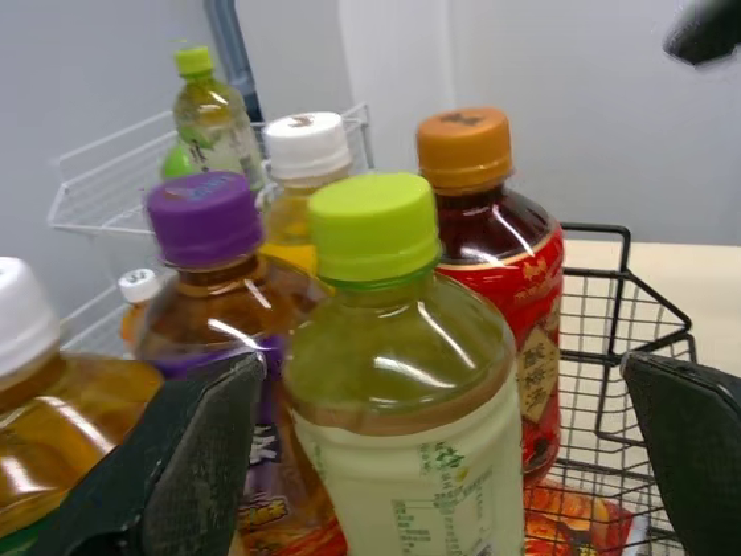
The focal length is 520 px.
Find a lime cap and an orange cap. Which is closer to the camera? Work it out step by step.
Lime cap: pixel (373, 221), depth ≈ 11.6 cm
Orange cap: pixel (461, 144), depth ≈ 16.2 cm
Comparison: 11.6 < 16.2
Closer to the camera: lime cap
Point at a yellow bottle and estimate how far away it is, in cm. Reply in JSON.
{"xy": [308, 151], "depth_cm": 18.5}
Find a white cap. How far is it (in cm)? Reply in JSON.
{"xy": [17, 324], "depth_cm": 10.8}
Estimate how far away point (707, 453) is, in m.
0.08
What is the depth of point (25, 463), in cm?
11.2
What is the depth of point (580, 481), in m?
0.34
